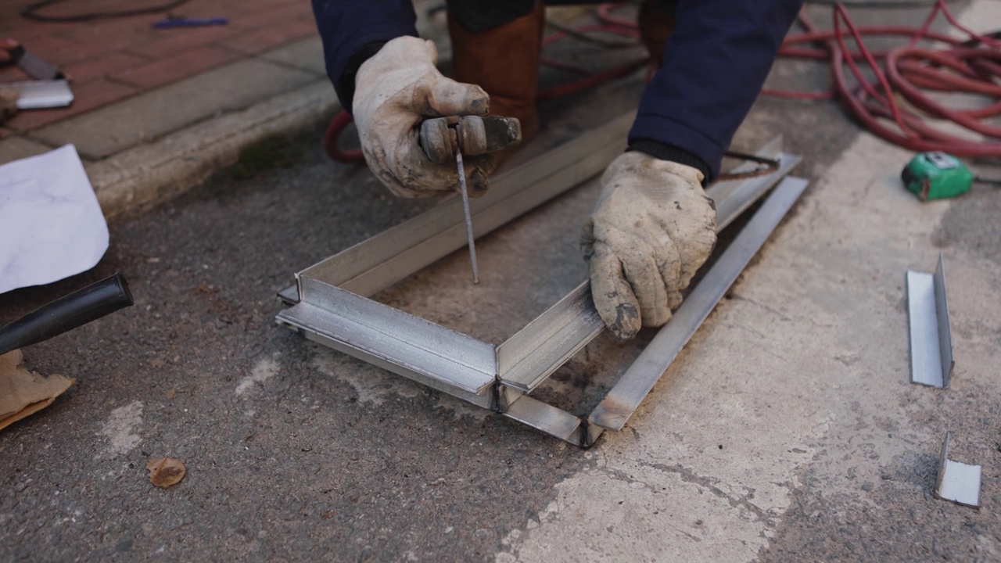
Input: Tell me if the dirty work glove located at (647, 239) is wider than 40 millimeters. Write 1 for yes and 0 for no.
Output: 1
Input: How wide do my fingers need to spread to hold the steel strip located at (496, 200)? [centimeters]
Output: 4.2 centimeters
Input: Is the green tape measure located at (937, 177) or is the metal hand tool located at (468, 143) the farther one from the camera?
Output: the green tape measure
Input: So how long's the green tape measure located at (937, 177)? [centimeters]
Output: 7.6 centimeters
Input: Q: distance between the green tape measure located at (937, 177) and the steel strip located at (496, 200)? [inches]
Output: 18.2 inches
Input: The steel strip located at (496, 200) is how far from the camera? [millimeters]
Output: 975 millimeters
